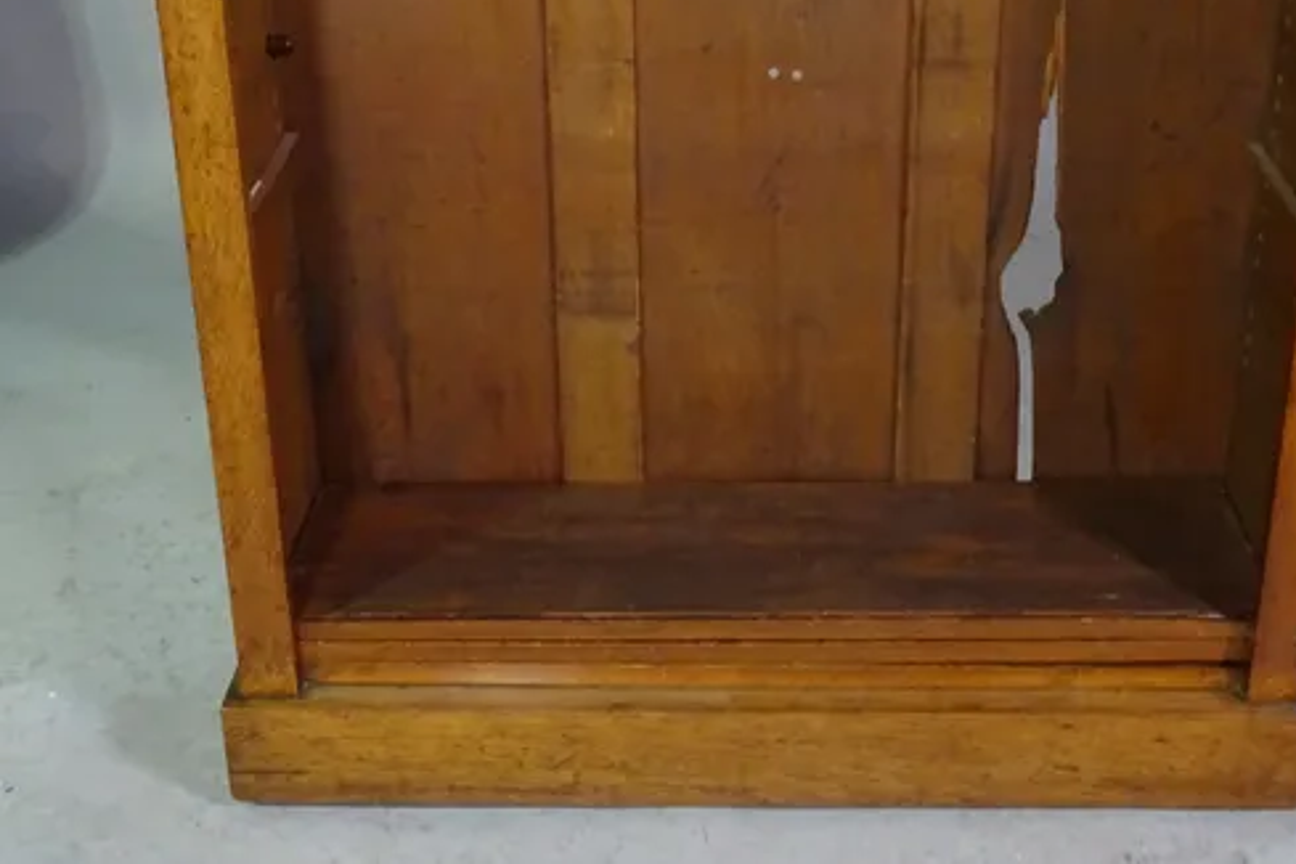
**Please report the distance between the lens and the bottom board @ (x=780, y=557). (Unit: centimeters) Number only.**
244

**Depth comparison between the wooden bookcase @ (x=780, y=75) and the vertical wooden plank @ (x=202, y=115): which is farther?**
wooden bookcase

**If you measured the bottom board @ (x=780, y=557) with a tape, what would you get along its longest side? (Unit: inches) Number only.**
34

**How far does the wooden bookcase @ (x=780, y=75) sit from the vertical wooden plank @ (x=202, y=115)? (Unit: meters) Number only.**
0.59

